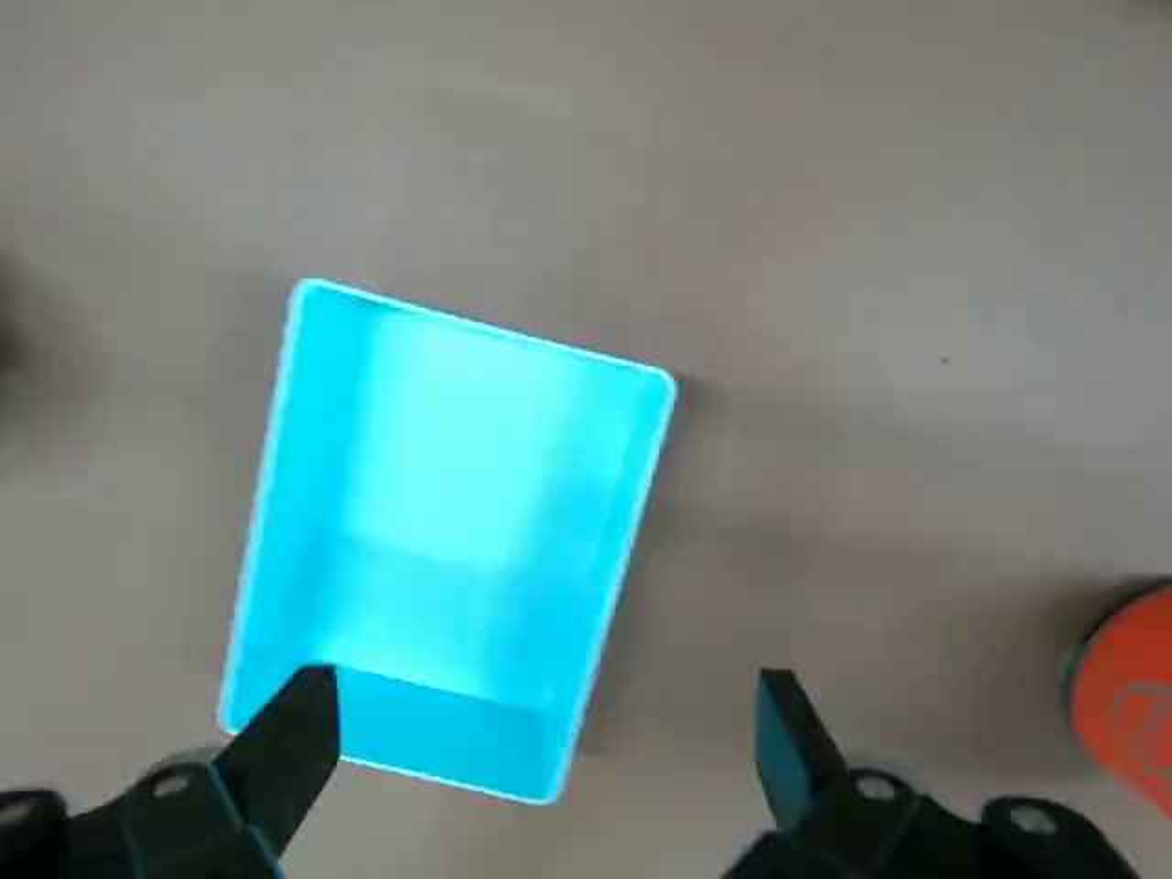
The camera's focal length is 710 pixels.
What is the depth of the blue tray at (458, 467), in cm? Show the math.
Actual size ≈ 33.2 cm
Edges: (378, 766), (489, 326)
Size in pixels = √((489 - 378)² + (766 - 326)²) = 454 px
Distance = focal length · actual size / size in pixels = 710 · 33.2 / 454 = 51.9 cm
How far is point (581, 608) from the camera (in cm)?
57.2
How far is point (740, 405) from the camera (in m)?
0.554
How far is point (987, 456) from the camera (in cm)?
56.4
